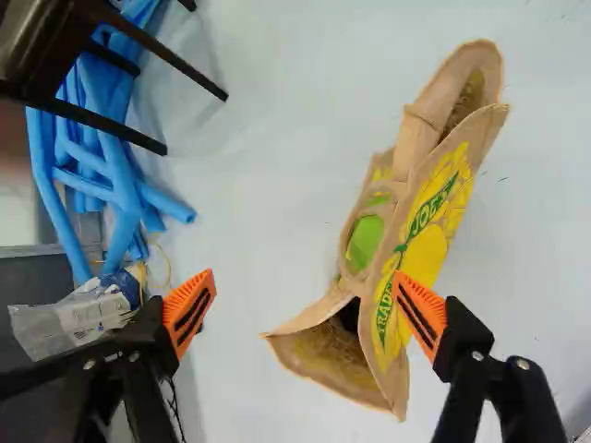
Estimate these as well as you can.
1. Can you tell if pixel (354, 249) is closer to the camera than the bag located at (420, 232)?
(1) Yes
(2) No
(2) No
